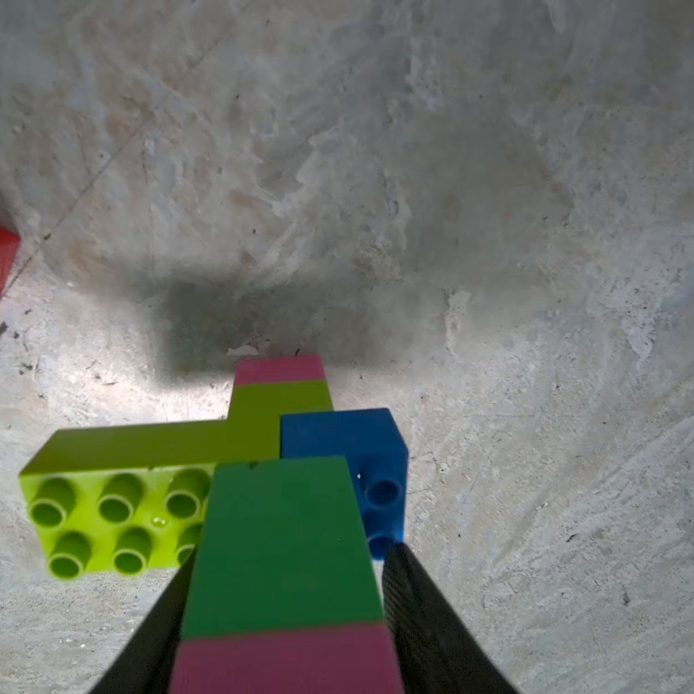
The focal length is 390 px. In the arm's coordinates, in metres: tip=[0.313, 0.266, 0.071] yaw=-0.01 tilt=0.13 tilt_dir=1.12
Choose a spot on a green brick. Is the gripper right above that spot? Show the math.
Green brick: pixel (285, 540)
Spot straight below the gripper: (285, 418)
Gap right in the picture ≈ -0.002 m
Gap up in the picture ≈ 0.024 m, after correcting for the viewing angle (in raw pixels, the point is below the landing spot)
Picture right, in the arm's axes = (cos(yaw), sin(yaw)) = (cos(-0.01), sin(-0.01)) = (1.000, -0.010)
Picture up, in the arm's axes = (-sin(yaw), cos(yaw)) = (0.010, 1.000)
Move = gap right * picture right + gap up * picture up = -0.002 * (1.000, -0.010) + 0.024 * (0.010, 1.000) = (-0.002, 0.024) m
New position = tip + move = (0.313, 0.266) + (-0.002, 0.024) = (0.311, 0.290) m
Length of the move = sqrt((-0.002)^2 + 0.024^2) = 0.024 m
Lined up (within 0.02 m)? 0.024 >= 0.02, so no
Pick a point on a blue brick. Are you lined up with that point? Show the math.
Blue brick: pixel (350, 439)
Spot straight below the gripper: (285, 418)
Gap right in the picture ≈ 0.016 m
Gap up in the picture ≈ 0.023 m, after correcting for the viewing angle (in raw pixels, the point is below the landing spot)
Picture right, in the arm's axes = (cos(yaw), sin(yaw)) = (cos(-0.01), sin(-0.01)) = (1.000, -0.010)
Picture up, in the arm's axes = (-sin(yaw), cos(yaw)) = (0.010, 1.000)
Move = gap right * picture right + gap up * picture up = 0.016 * (1.000, -0.010) + 0.023 * (0.010, 1.000) = (0.016, 0.023) m
New position = tip + move = (0.313, 0.266) + (0.016, 0.023) = (0.329, 0.289) m
Length of the move = sqrt(0.016^2 + 0.023^2) = 0.028 m
Lined up (within 0.02 m)? 0.028 >= 0.02, so no
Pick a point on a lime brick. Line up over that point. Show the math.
Lime brick: pixel (115, 517)
Spot straight below the gripper: (285, 418)
Gap right in the picture ≈ -0.044 m
Gap up in the picture ≈ 0.008 m, after correcting for the viewing angle (in raw pixels, the point is below the landing spot)
Picture right, in the arm's axes = (cos(yaw), sin(yaw)) = (cos(-0.01), sin(-0.01)) = (1.000, -0.010)
Picture up, in the arm's axes = (-sin(yaw), cos(yaw)) = (0.010, 1.000)
Move = gap right * picture right + gap up * picture up = -0.044 * (1.000, -0.010) + 0.008 * (0.010, 1.000) = (-0.044, 0.008) m
New position = tip + move = (0.313, 0.266) + (-0.044, 0.008) = (0.269, 0.274) m
Length of the move = sqrt((-0.044)^2 + 0.008^2) = 0.045 m
Lined up to begin with (within 0.02 m)? 0.045 >= 0.02, so no
